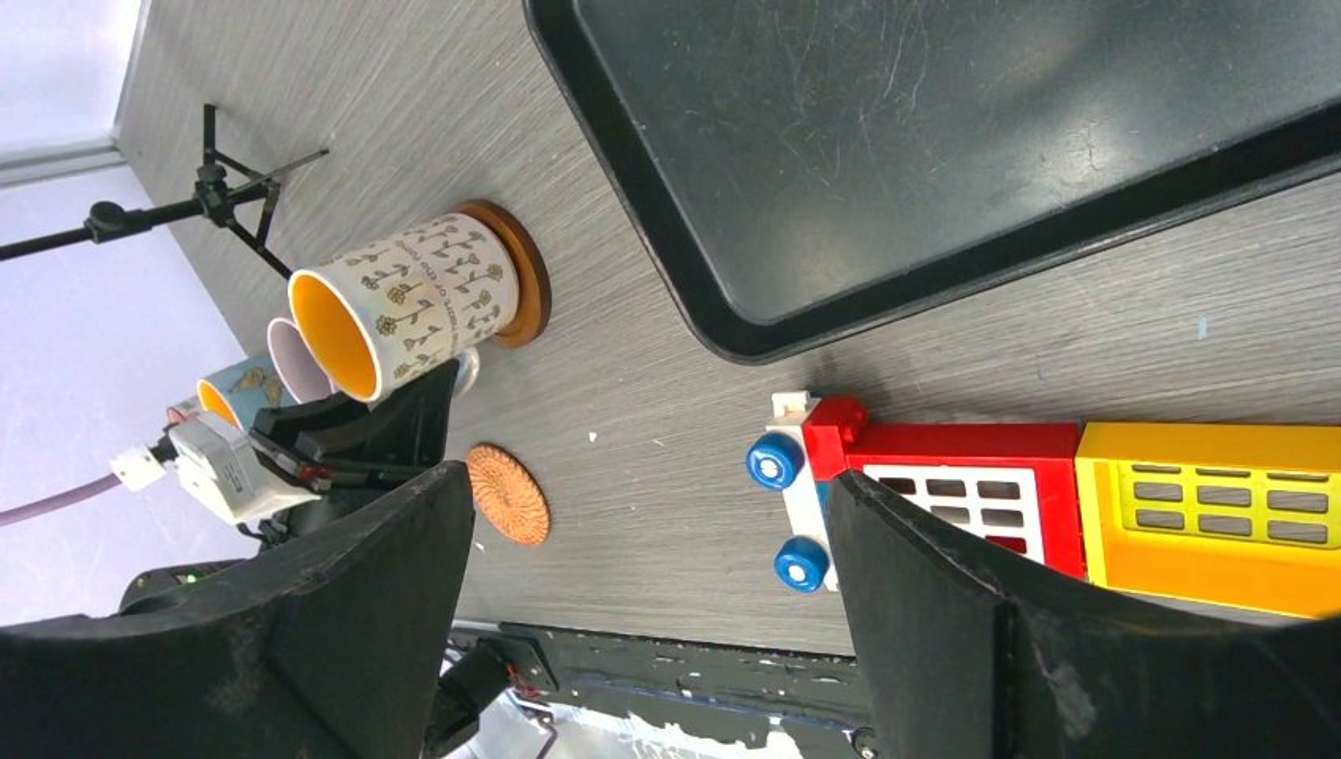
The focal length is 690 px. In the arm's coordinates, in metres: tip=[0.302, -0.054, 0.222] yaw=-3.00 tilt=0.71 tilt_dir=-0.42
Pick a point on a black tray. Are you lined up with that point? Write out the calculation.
Black tray: pixel (868, 154)
Going straight down, the gripper lands at: (940, 235)
Gap right in the picture ~ -0.037 m
Gap up in the picture ~ 0.030 m
Picture right, in the arm's axes = (cos(yaw), sin(yaw)) = (cos(-3.00), sin(-3.00)) = (-0.990, -0.141)
Picture up, in the arm's axes = (-sin(yaw), cos(yaw)) = (0.141, -0.990)
Move = gap right * picture right + gap up * picture up = -0.037 * (-0.990, -0.141) + 0.030 * (0.141, -0.990) = (0.041, -0.024) m
Target = tip + move = (0.302, -0.054) + (0.041, -0.024) = (0.343, -0.078) m
Distance to move = sqrt(0.041**2 + (-0.024)**2) = 0.048 m
Lined up (within 0.02 m)? 0.048 >= 0.02, so no
